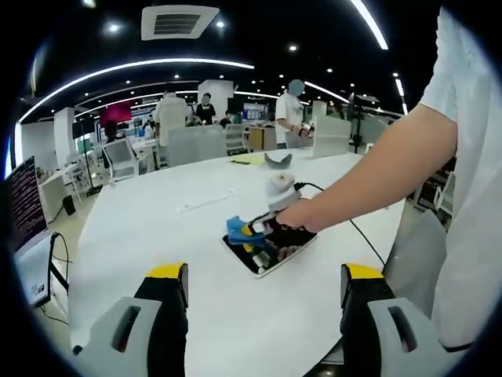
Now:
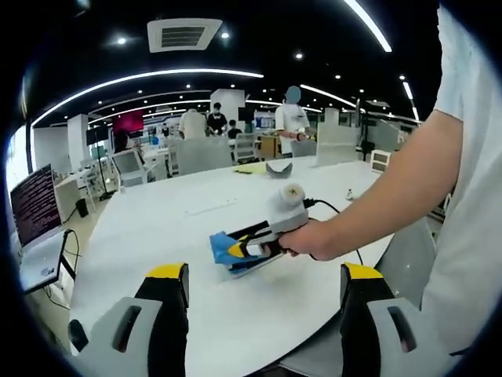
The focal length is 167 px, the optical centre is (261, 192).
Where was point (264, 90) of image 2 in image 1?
[253, 82]
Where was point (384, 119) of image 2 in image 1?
[372, 113]
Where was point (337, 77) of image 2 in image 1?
[329, 70]
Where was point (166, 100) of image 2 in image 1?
[154, 90]
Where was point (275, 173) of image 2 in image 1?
[275, 163]
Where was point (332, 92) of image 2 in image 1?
[321, 85]
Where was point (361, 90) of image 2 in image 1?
[352, 84]
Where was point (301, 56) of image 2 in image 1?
[295, 48]
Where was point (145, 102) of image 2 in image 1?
[132, 93]
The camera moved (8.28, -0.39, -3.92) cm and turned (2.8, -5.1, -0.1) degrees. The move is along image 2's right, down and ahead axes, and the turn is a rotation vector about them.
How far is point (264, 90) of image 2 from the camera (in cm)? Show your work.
Match in image 1: (253, 82)
Lens distortion: too large to triangulate
Estimated depth ≈ 546.7 cm
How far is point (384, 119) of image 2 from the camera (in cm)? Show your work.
Match in image 1: (372, 113)
Lens distortion: too large to triangulate
Estimated depth ≈ 430.2 cm
